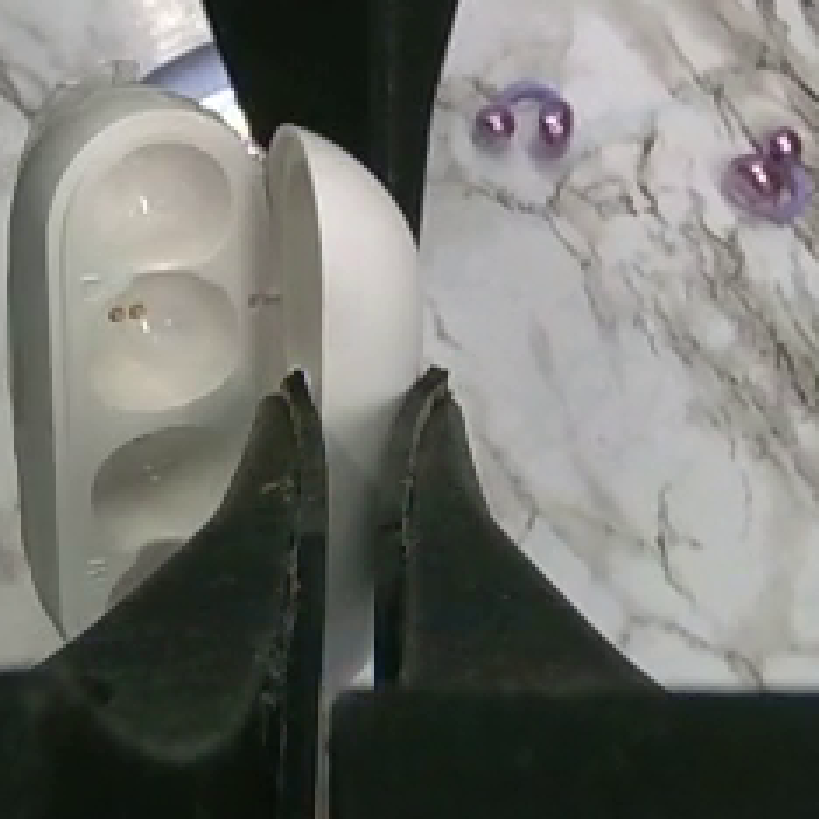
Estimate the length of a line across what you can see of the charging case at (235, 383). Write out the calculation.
True size ≈ 4.3 cm
Edge pixels: (10, 345), (397, 411)
Size in the image = √((397 − 10)² + (411 − 345)²) = 393 px
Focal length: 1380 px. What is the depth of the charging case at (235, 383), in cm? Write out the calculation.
Distance from the camera = focal length × true size ÷ size in the image = 1380 × 4.3 ÷ 393 = 15.1 cm
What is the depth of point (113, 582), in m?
0.150
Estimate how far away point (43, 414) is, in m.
0.145
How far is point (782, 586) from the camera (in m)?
0.398
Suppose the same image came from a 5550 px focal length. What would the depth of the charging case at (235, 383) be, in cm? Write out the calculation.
Distance from the camera = focal length × true size ÷ size in the image = 5550 × 4.3 ÷ 393 = 60.7 cm
